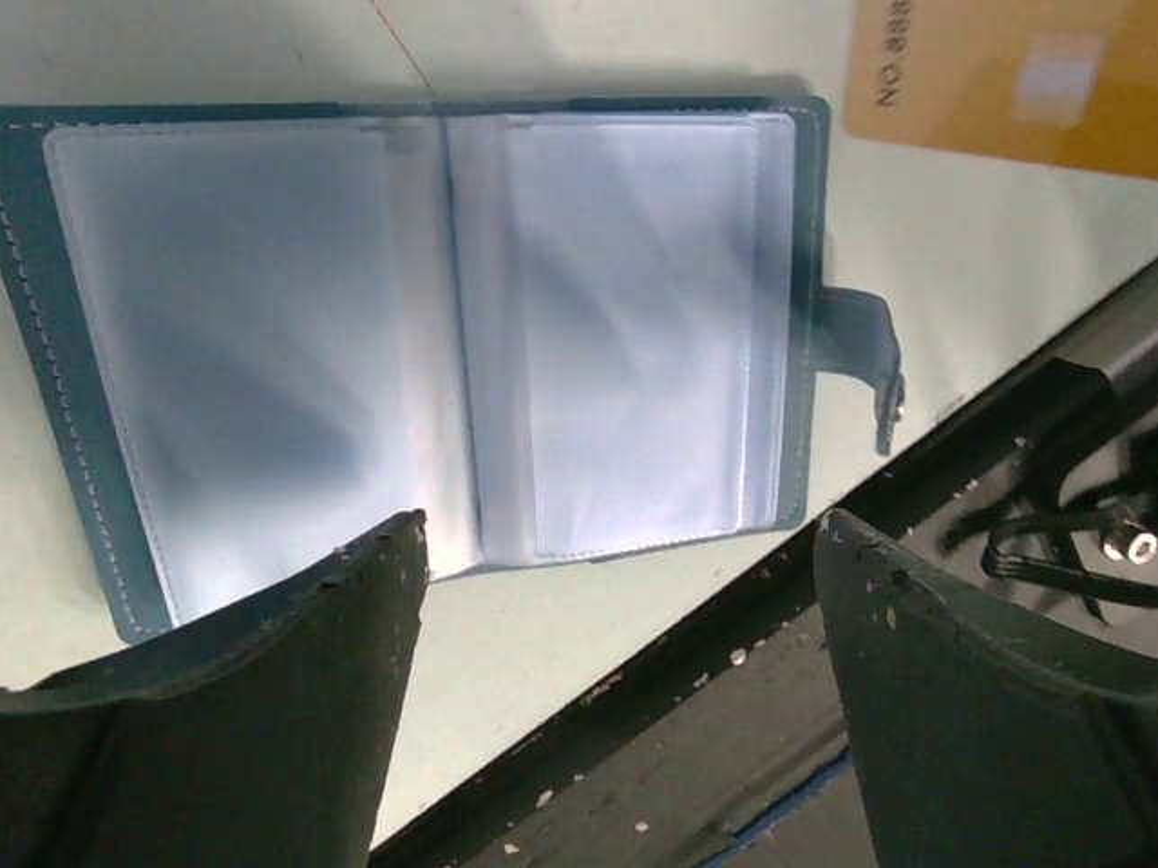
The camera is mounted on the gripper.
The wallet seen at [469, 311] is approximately 0.103 m in width.
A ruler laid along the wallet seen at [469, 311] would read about 0.165 m.
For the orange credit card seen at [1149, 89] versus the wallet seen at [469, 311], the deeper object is the wallet.
